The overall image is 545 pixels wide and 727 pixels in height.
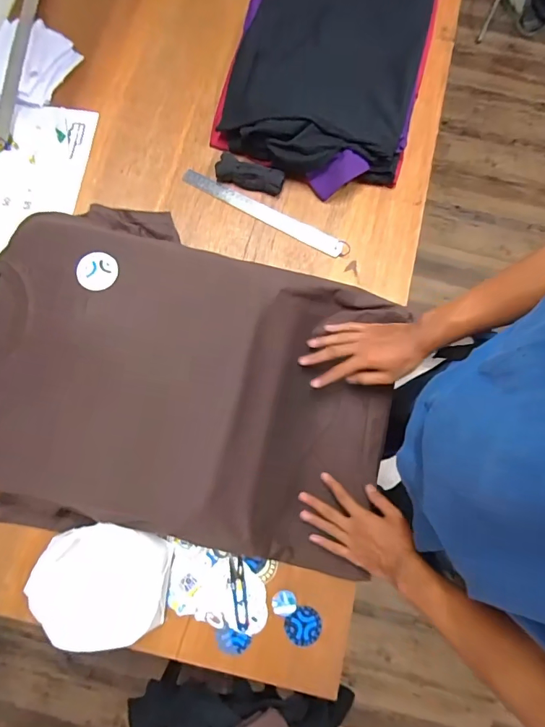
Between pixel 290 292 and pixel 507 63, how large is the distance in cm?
194.2

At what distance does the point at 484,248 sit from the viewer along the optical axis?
162.7 cm

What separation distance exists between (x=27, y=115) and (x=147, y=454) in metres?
0.682

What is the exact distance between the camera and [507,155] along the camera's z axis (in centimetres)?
170.0

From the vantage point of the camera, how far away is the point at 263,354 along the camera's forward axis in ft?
2.101

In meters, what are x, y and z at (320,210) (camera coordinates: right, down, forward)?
(0.090, -0.287, 0.760)

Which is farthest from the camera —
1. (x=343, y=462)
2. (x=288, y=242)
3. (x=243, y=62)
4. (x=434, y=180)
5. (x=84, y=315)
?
(x=434, y=180)

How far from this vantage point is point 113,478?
1.802 ft

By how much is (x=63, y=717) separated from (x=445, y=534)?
154.3 cm

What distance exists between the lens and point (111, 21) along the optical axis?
876 millimetres

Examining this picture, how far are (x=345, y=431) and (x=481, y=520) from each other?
332mm

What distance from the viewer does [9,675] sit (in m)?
1.322

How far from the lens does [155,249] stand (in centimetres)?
60.8

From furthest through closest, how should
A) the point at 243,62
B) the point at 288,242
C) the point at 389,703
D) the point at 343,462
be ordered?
1. the point at 389,703
2. the point at 243,62
3. the point at 288,242
4. the point at 343,462

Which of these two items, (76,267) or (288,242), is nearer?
(76,267)

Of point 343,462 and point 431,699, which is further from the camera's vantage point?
point 431,699

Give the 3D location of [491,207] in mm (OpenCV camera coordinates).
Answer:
(891, -635, 1650)

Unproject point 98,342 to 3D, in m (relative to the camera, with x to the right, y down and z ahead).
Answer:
(-0.248, -0.029, 0.578)

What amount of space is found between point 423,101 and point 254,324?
0.619 metres

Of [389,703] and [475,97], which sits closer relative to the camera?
[389,703]

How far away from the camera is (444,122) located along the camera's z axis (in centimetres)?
166.9

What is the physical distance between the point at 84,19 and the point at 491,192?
1531 mm

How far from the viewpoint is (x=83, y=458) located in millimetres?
545
